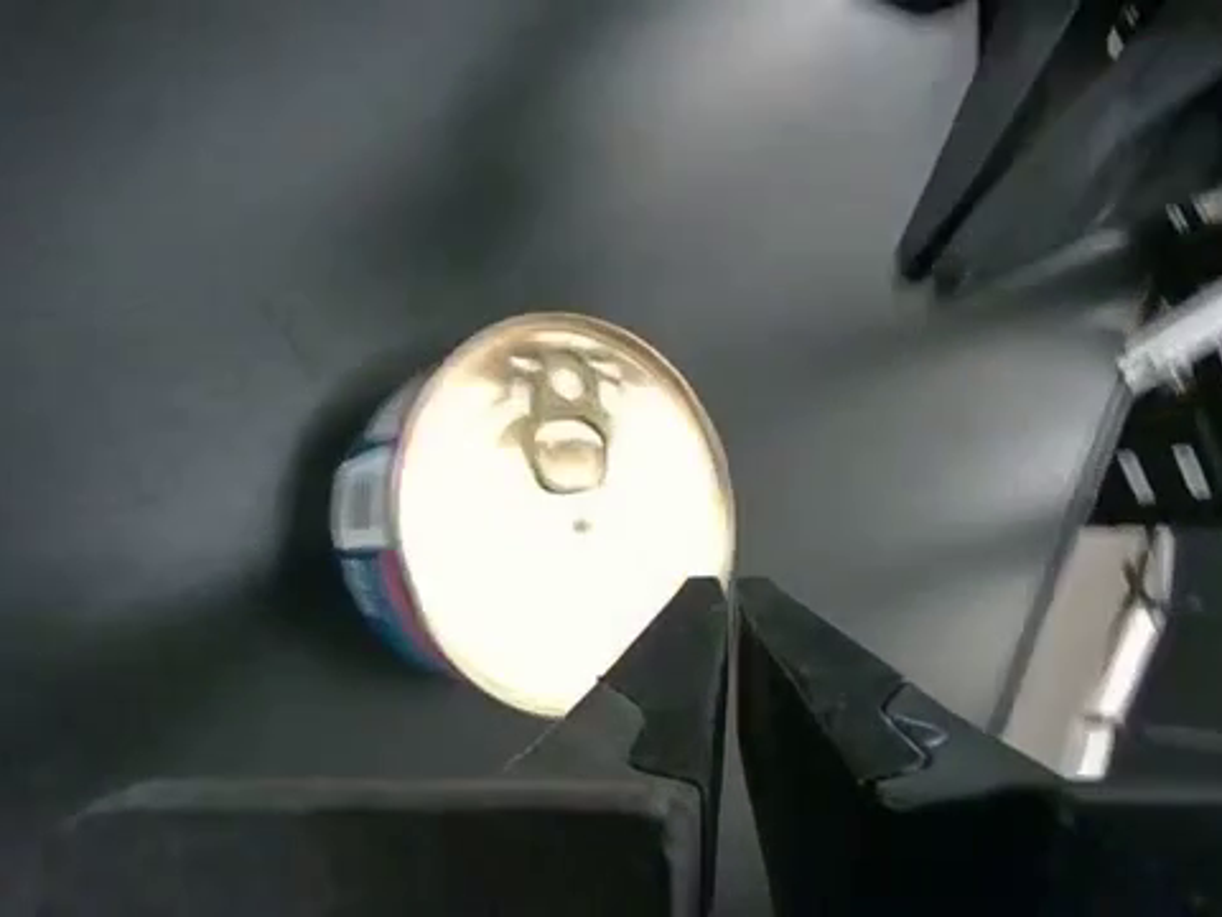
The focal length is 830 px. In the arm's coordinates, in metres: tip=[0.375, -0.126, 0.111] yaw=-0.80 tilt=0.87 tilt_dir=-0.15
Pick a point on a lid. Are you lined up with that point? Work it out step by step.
Lid: pixel (558, 497)
Going straight down, the gripper lands at: (491, 602)
Error right in the picture ≈ 0.014 m
Error up in the picture ≈ 0.020 m
Picture right, in the arm's axes = (cos(yaw), sin(yaw)) = (cos(-0.80), sin(-0.80)) = (0.697, -0.717)
Picture up, in the arm's axes = (-sin(yaw), cos(yaw)) = (0.717, 0.697)
Move = error right · picture right + error up · picture up = 0.014 · (0.697, -0.717) + 0.020 · (0.717, 0.697) = (0.024, 0.004) m
New position = tip + move = (0.375, -0.126) + (0.024, 0.004) = (0.399, -0.122) m
Length of the move = √(0.024² + 0.004²) = 0.024 m
Lined up (within 0.02 m)? 0.024 ≥ 0.02, so no
